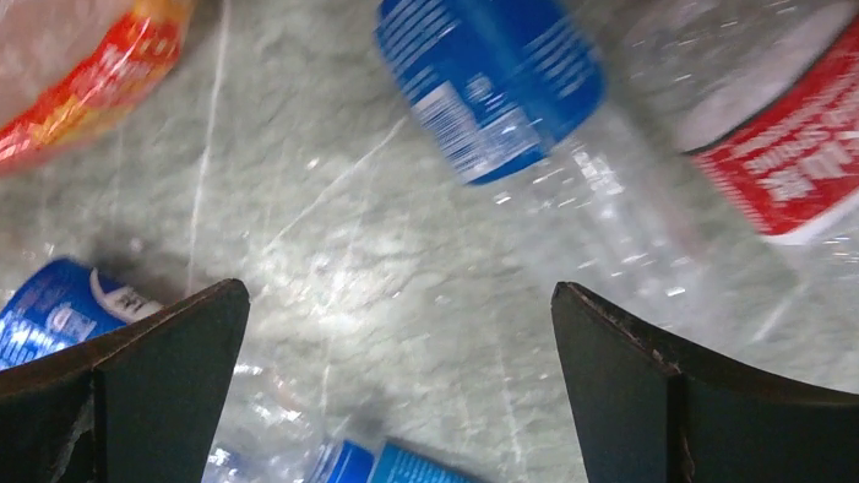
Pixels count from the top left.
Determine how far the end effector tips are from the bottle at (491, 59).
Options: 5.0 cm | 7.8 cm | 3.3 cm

7.8 cm

